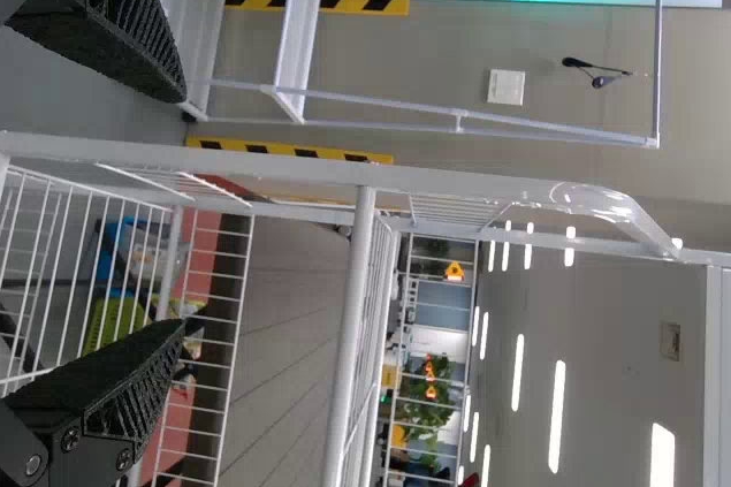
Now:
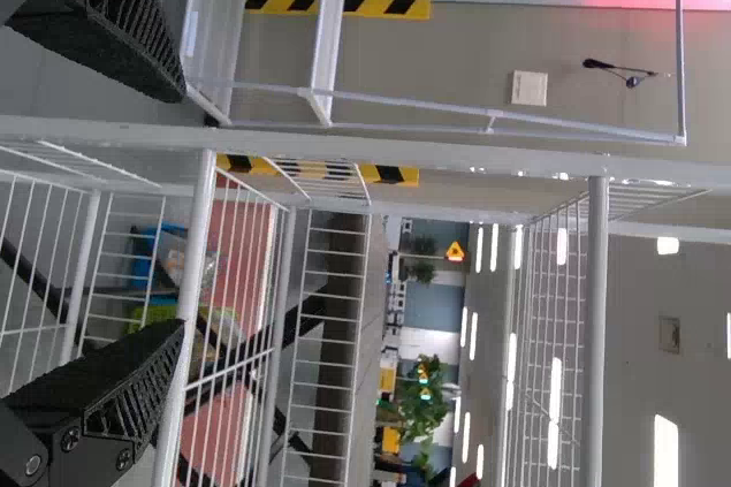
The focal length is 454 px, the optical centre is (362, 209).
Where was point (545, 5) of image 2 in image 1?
[527, 1]
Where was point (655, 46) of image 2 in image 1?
[636, 43]
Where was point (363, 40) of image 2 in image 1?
[343, 38]
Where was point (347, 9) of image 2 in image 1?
[324, 6]
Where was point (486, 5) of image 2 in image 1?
[468, 1]
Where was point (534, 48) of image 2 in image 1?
[517, 46]
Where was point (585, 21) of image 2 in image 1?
[567, 18]
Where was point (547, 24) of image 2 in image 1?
[529, 21]
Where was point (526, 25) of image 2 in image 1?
[508, 22]
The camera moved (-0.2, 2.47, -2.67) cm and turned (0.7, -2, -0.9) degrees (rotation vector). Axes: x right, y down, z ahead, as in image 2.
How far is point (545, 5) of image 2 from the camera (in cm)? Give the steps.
Match in image 1: (527, 1)
Lens distortion: small
Without the rotation = (527, 1) rotated by (-0.7, 2, 0.9) degrees = (547, 8)
Disparity in y = 8 - 5 = 3 px, too small to triangulate
Depth by eye ≈ 165.0 cm
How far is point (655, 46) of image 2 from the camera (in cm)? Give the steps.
Match in image 1: (636, 43)
Lens distortion: small
Without the rotation = (636, 43) rotated by (-0.7, 2, 0.9) degrees = (659, 50)
Disparity in x = 659 - 655 = 4 px, too small to triangulate
Depth by eye ≈ 157.3 cm
